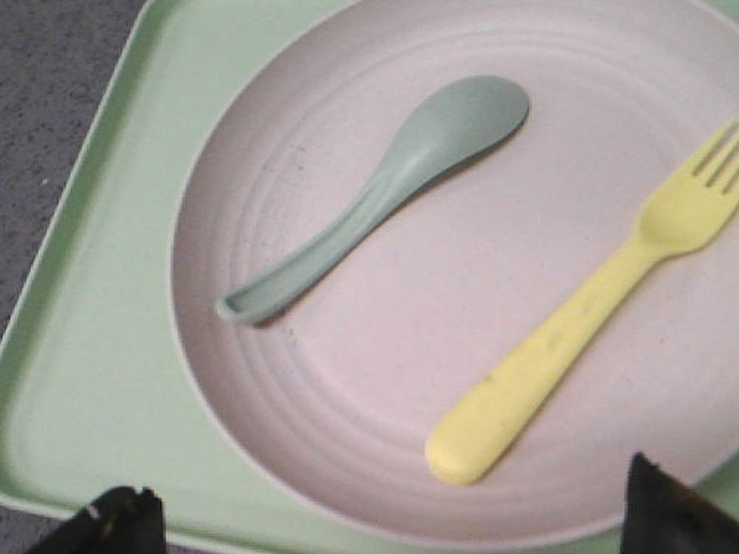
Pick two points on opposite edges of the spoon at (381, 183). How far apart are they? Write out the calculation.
Physical size ≈ 14.7 cm
Edges: (218, 309), (513, 83)
Apparent size = sqrt((513 - 218)^2 + (309 - 83)^2) = 372 px
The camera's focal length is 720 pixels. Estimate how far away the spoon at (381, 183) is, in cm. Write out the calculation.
Distance from the camera = focal length * physical size / apparent size = 720 * 14.7 / 372 = 28.5 cm
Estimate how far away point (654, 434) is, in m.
0.222
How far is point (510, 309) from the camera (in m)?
0.261
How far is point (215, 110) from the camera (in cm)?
34.1
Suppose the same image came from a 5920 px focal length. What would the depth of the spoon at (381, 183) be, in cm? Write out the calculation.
Distance from the camera = focal length * physical size / apparent size = 5920 * 14.7 / 372 = 233.9 cm
